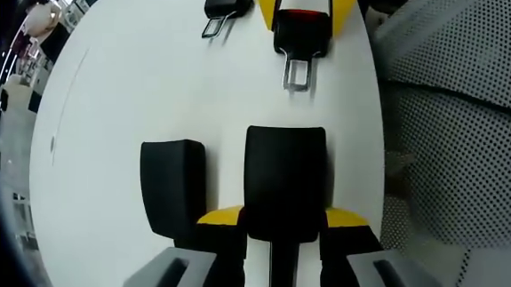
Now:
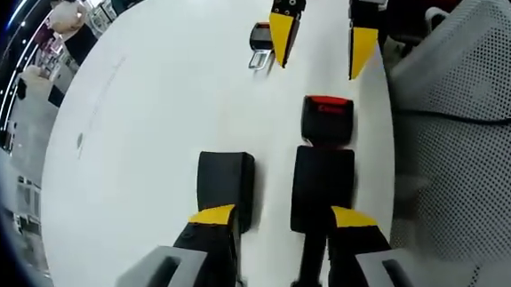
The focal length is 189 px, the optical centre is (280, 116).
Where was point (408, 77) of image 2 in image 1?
[393, 41]
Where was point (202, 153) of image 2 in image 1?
[143, 144]
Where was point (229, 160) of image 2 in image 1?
[172, 149]
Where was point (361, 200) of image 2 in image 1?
[338, 187]
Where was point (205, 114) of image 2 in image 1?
[157, 95]
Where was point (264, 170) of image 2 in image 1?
[217, 155]
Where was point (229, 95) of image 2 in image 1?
[182, 71]
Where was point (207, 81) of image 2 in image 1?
[161, 58]
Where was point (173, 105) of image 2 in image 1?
[128, 89]
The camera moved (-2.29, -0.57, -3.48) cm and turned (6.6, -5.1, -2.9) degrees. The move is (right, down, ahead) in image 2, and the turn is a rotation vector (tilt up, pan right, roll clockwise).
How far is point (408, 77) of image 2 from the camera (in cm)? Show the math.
In image 1: (393, 41)
Lens distortion: too large to triangulate
Estimated depth: about 18.6 cm
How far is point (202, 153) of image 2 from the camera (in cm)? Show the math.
In image 1: (143, 144)
Lens distortion: too large to triangulate
Estimated depth: about 15.8 cm
